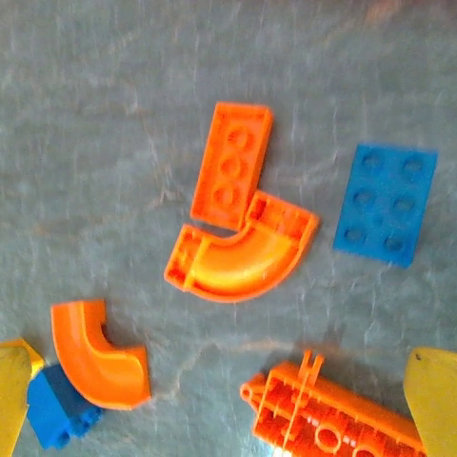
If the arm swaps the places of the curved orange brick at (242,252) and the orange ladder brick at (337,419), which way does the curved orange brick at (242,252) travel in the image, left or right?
right
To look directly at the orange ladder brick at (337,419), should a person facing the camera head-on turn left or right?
left
